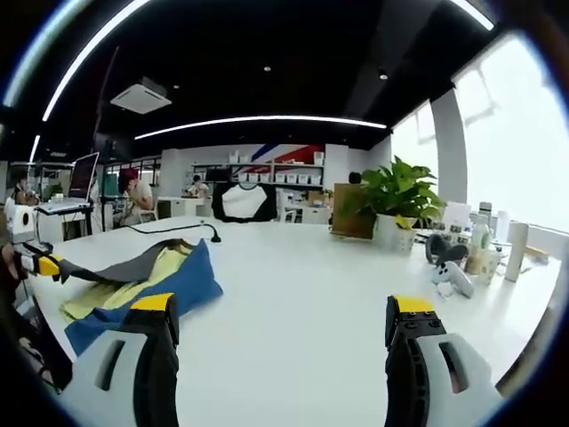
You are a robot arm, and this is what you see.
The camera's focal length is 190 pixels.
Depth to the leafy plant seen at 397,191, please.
0.58 metres
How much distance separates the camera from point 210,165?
5.57 metres
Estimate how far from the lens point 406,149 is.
2.98 metres
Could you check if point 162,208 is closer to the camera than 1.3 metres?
no
